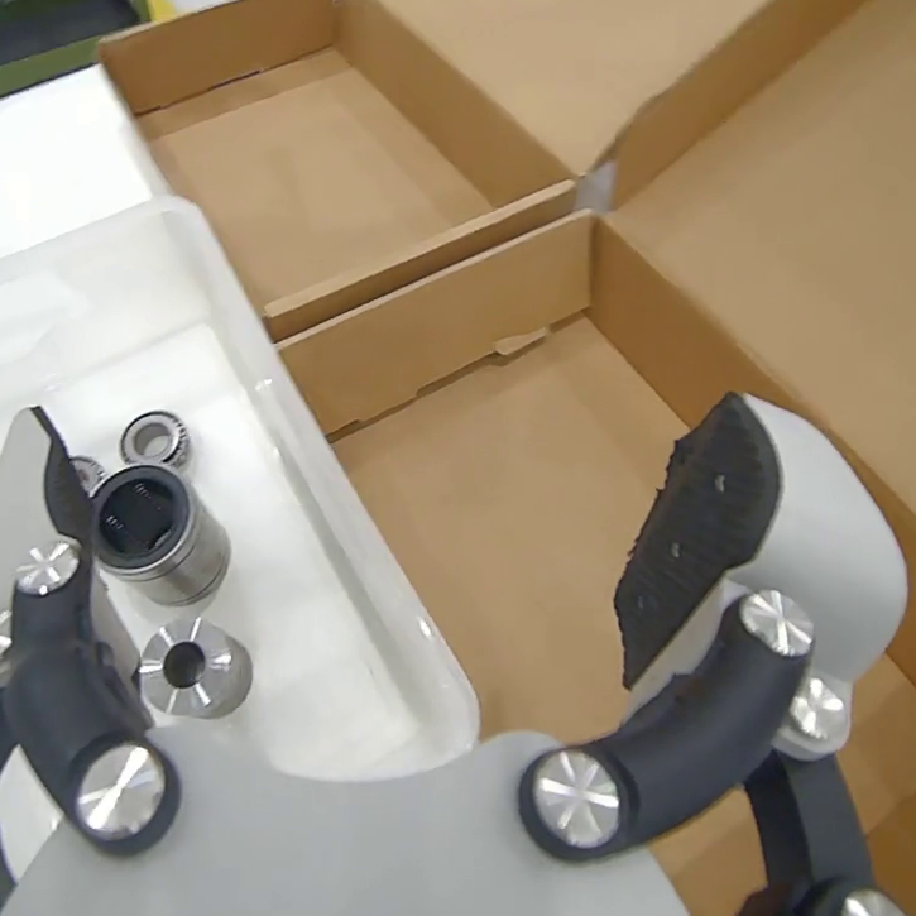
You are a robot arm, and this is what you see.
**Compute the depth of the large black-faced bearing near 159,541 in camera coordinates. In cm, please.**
Approximately 26.3 centimeters

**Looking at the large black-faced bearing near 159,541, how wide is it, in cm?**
Approximately 4.5 centimeters

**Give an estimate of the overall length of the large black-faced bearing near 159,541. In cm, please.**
Approximately 7.6 centimeters

